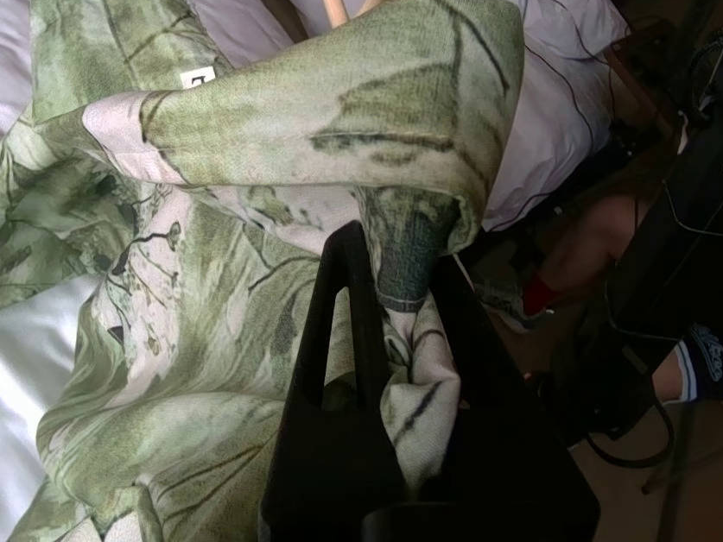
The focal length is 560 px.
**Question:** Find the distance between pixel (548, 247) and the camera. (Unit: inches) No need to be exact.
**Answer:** Depth: 56 in.

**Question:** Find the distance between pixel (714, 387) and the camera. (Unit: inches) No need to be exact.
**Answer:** Depth: 46 in.

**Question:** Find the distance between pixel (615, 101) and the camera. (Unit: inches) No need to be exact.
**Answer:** Depth: 54 in.

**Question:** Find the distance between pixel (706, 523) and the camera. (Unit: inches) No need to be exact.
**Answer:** Depth: 65 in.

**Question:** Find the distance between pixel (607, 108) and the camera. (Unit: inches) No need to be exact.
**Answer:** Depth: 53 in.

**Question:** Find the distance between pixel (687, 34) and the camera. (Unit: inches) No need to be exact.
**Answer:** Depth: 47 in.

